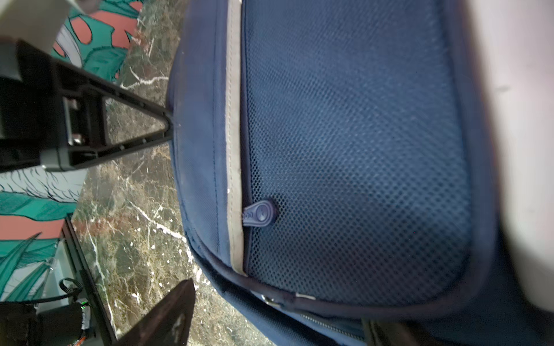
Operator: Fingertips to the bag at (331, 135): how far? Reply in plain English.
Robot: The distance separating the bag at (331, 135) from the fingertips is 0.073 m.
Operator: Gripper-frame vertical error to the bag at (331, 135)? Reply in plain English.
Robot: The TCP, moving up or down in gripper coordinates to center on the bag at (331, 135), needs to go 0.066 m up.
